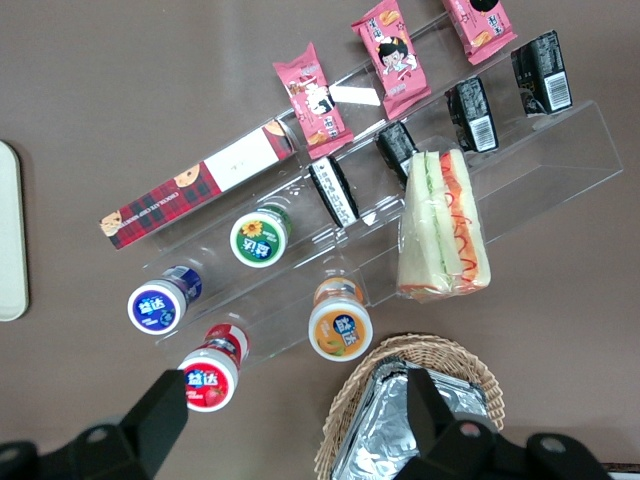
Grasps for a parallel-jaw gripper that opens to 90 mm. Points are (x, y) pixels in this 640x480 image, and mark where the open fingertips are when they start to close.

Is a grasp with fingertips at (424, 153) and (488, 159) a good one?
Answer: No

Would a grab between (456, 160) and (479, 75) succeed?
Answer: No

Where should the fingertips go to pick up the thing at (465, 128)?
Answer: [[434, 114], [500, 125]]

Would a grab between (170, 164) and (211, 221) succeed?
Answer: Yes

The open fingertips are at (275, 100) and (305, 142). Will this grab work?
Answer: No

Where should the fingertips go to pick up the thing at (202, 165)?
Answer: [[189, 162], [216, 209]]

